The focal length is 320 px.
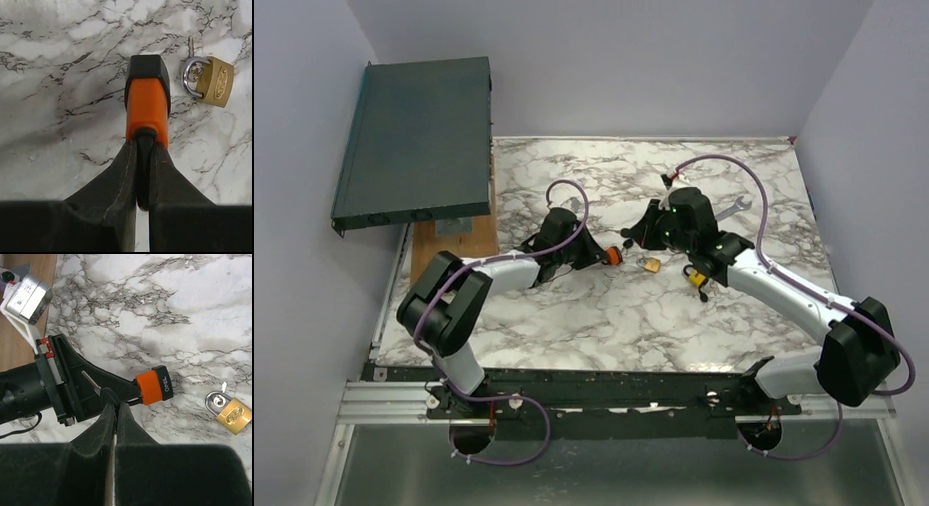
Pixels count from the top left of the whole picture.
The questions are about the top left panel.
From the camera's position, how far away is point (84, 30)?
0.577ft

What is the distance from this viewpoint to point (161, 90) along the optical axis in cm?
14.8

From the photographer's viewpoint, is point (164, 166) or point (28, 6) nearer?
point (164, 166)

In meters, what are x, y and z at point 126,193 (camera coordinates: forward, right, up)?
(0.088, 0.000, -0.018)

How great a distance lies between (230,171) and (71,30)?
0.693ft

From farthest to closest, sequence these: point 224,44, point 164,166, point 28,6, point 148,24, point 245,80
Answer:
point 245,80
point 224,44
point 148,24
point 28,6
point 164,166

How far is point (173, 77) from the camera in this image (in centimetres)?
22.8

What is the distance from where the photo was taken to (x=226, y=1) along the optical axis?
9.76 inches

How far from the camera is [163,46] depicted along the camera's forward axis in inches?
8.48

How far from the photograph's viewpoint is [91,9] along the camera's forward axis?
0.576ft

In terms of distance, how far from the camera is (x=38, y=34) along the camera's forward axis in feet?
0.53

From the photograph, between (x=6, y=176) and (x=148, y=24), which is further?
(x=148, y=24)

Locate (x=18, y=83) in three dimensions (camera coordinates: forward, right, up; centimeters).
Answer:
(16.1, -5.2, 2.1)

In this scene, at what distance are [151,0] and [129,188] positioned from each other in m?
0.15

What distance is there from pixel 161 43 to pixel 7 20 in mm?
101

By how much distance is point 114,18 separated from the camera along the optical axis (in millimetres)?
186

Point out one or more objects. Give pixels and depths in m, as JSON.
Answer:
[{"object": "orange padlock", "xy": [146, 101], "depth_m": 0.142}]
